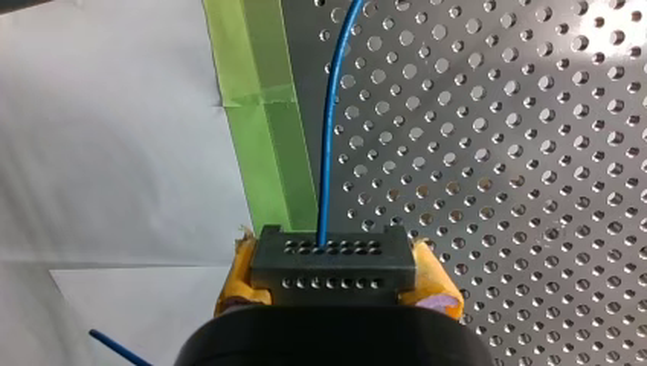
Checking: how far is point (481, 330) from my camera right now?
Roughly 0.343 m.
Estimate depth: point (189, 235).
Roughly 0.350 m.
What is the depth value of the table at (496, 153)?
Roughly 0.300 m.
